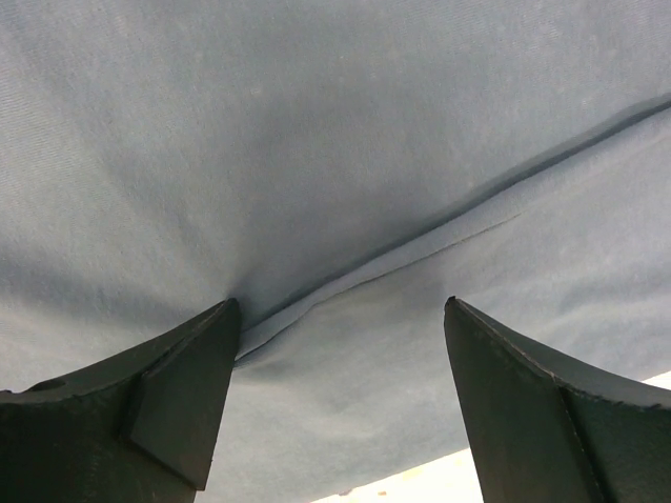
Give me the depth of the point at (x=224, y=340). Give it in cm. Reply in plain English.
From the lens, the point at (x=224, y=340) is about 13.0 centimeters away.
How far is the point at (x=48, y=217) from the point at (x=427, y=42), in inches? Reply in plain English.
The Euclidean distance from the point at (x=48, y=217) to the point at (x=427, y=42) measures 4.8 inches.
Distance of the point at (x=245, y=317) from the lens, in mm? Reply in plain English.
From the viewpoint of this photo, the point at (x=245, y=317) is 153 millimeters away.
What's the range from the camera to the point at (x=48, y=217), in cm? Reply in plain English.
The distance from the camera to the point at (x=48, y=217) is 12.5 centimeters.
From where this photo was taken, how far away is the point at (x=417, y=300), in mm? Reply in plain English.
From the lens, the point at (x=417, y=300) is about 159 millimeters away.
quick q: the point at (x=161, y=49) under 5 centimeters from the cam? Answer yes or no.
No
